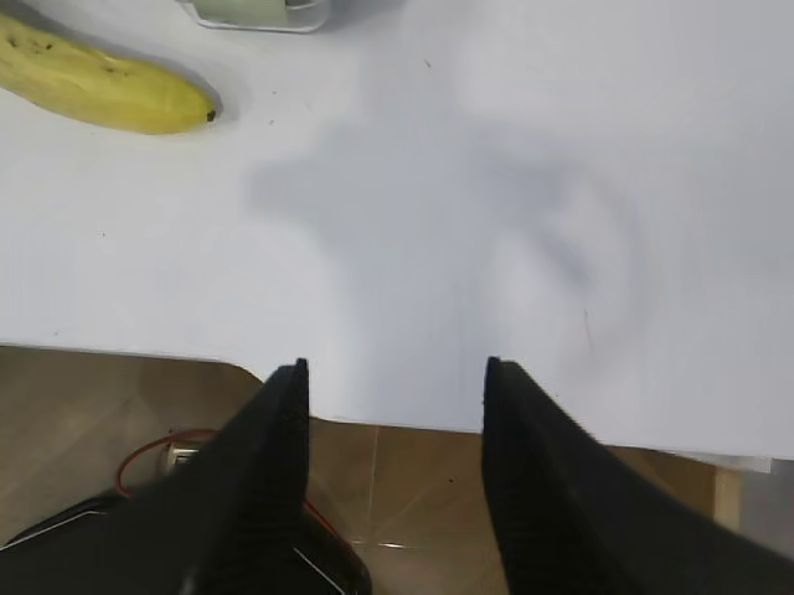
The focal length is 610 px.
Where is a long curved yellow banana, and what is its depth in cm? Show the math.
Location: (67, 77)
Edges: (88, 122), (110, 56)
Apparent size = √((110 − 88)² + (122 − 56)²) = 70 px
Actual size ≈ 3.6 cm
Depth = focal length × actual size ÷ apparent size = 610 × 3.6 ÷ 70 = 31.4 cm
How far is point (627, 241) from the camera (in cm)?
32.5
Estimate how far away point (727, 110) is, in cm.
34.5
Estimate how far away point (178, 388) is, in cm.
105.5
